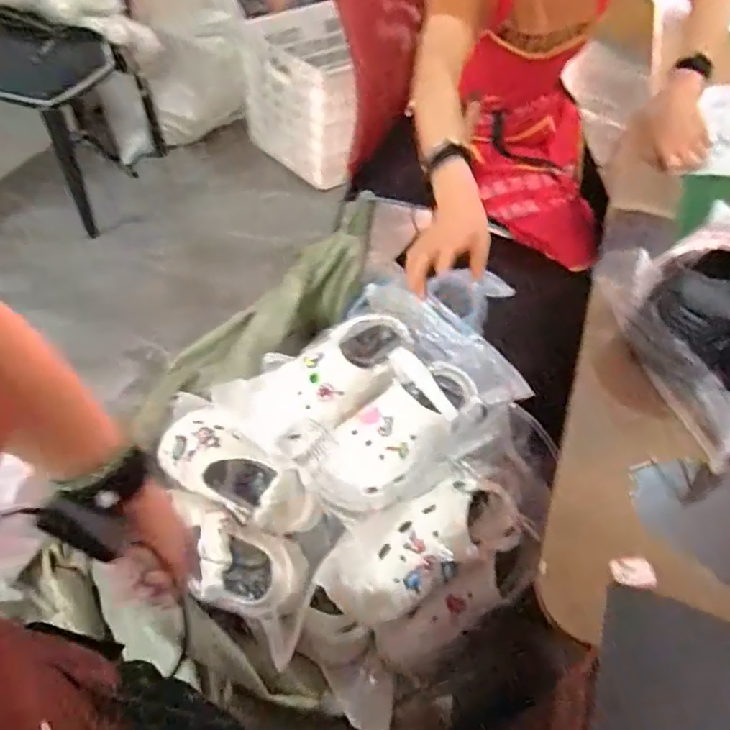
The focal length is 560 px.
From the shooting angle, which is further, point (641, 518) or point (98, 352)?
point (98, 352)

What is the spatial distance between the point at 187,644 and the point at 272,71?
5.315ft

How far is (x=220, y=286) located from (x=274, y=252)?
17.9cm

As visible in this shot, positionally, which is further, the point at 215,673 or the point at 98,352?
the point at 98,352

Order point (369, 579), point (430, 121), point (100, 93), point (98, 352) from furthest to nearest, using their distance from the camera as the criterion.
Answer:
1. point (100, 93)
2. point (98, 352)
3. point (430, 121)
4. point (369, 579)

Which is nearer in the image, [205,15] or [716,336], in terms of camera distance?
[716,336]

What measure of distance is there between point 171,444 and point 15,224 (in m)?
1.274

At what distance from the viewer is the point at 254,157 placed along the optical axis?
1968mm

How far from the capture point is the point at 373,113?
1115 mm

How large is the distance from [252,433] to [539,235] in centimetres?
70.5

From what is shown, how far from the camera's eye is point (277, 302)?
87.6 cm

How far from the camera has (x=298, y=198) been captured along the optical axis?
1.900 meters

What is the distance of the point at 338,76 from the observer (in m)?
1.651

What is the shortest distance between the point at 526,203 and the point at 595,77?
144.2 cm

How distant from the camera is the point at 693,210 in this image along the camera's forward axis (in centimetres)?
90.6

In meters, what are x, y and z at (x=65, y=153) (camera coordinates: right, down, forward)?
(-0.871, -0.615, 1.662)

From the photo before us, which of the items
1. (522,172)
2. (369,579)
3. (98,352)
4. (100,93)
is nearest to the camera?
(369,579)

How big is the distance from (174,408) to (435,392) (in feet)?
1.405

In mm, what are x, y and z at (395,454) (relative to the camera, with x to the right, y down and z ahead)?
(37, 108, 677)

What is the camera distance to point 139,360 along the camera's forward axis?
55.82 inches

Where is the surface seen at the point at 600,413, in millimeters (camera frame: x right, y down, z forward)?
(255, 52, 607)

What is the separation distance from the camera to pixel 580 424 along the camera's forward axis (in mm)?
594

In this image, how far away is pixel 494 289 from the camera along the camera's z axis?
890mm
